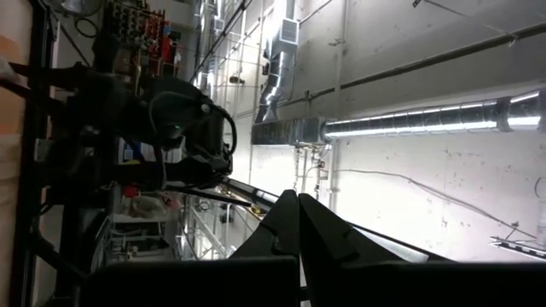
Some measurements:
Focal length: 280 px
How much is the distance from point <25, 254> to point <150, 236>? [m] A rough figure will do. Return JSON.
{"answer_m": 4.63}
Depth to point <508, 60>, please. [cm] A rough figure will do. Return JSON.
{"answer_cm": 179}
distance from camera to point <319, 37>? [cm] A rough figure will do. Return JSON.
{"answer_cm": 368}
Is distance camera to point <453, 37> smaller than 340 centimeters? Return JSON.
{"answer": true}
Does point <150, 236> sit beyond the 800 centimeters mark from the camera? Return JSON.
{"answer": false}
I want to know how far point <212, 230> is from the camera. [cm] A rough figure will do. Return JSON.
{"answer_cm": 532}
